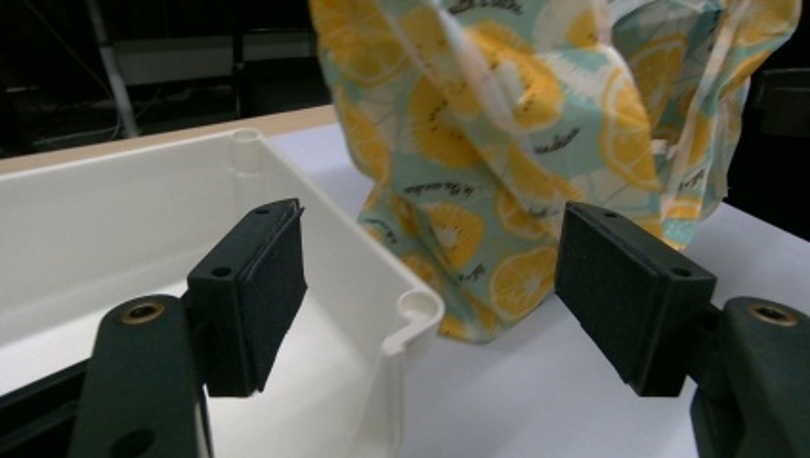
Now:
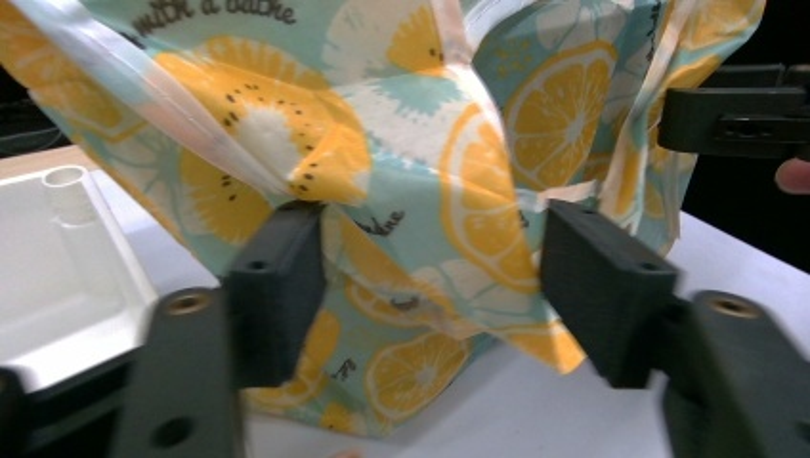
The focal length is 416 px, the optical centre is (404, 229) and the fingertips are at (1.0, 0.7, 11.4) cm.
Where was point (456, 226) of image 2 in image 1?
[608, 142]
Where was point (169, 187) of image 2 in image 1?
[398, 118]
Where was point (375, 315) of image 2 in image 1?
[507, 227]
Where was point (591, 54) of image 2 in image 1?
[672, 43]
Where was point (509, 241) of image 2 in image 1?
[641, 152]
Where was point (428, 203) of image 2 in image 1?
[595, 123]
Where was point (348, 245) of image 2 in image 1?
[513, 162]
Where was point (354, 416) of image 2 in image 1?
[464, 327]
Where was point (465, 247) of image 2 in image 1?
[610, 158]
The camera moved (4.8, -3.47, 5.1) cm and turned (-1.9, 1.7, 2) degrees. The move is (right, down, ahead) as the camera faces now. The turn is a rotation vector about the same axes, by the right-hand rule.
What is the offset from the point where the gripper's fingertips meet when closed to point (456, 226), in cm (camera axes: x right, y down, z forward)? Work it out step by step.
Match in image 1: (608, 142)
Lens distortion: small
Corrected for the turn = (608, 142) rotated by (1.9, -1.7, -2) degrees = (591, 122)
Disparity in x = 591 - 456 = 135 px
Pixels from centre = 591 - 404 = 187 px
Depth = (focal length × move right - pixels from centre × move ahead) / disparity = (416 × 4.8 - 187 × 5.1) / 135 = (1996.8 - 953.7) / 135 = 1043.1 / 135 = 7.7 cm
Right of the camera = (x - centre x) × depth / focal length = (456 - 404) × 7.7 / 416 = 1.0 cm
Down from the camera = (y - centre y) × depth / focal length = (226 - 229) × 7.7 / 416 = -0.1 cm
Offset = (right, down, depth) - fingertips = (1.0, -0.1, 7.7) - (1.0, 0.7, 11.4) = (0.0, -0.8, -3.7) cm
If I closed now, would that point be between the fingertips? no
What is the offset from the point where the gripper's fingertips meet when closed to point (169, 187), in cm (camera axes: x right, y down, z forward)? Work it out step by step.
Match in image 1: (398, 118)
Lens distortion: small
Corrected for the turn = (398, 118) rotated by (1.9, -1.7, -2) degrees = (381, 103)
Disparity in x = 381 - 169 = 212 px
Pixels from centre = 381 - 404 = -23 px
Depth = (focal length × move right - pixels from centre × move ahead) / disparity = (416 × 4.8 - (-23) × 5.1) / 212 = (1996.8 - (-117.3)) / 212 = 2114.1 / 212 = 10.0 cm
Right of the camera = (x - centre x) × depth / focal length = (169 - 404) × 10.0 / 416 = -5.6 cm
Down from the camera = (y - centre y) × depth / focal length = (187 - 229) × 10.0 / 416 = -1.0 cm
Offset = (right, down, depth) - fingertips = (-5.6, -1.0, 10.0) - (1.0, 0.7, 11.4) = (-6.6, -1.7, -1.4) cm
If I closed now, would that point be between the fingertips? no
